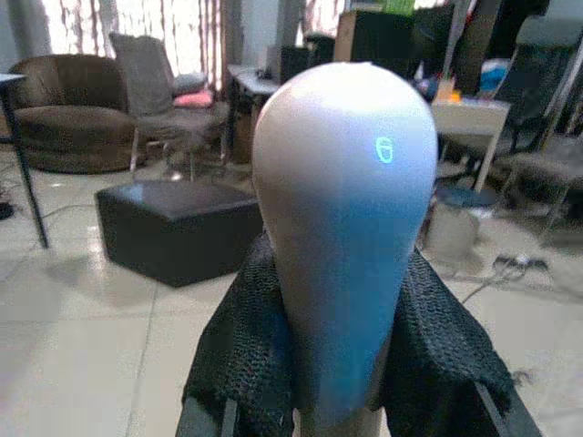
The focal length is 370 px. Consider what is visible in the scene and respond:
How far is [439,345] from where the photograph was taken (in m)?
0.058

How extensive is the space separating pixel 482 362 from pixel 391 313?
1.5cm

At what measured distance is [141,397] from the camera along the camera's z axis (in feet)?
2.976

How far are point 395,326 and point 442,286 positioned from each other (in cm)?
1.2

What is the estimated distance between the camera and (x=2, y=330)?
1028 mm

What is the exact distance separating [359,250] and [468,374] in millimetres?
25

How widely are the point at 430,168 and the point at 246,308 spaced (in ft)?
0.125

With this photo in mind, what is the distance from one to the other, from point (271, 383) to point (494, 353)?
0.119ft

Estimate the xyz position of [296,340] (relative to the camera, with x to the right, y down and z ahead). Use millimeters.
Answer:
(0, 21, 64)

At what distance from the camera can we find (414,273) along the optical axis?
68 millimetres

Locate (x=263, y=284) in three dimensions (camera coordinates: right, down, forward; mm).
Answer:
(-6, 12, 65)

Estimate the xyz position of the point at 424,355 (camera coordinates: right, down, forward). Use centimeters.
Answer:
(2.0, 2.2, 5.8)

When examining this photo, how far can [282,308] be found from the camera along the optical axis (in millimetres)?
63

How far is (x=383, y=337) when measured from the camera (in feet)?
0.202

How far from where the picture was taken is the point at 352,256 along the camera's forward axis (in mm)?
55

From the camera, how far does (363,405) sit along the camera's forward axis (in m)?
0.071

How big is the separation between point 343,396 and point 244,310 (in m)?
0.025

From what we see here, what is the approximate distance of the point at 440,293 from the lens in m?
0.065
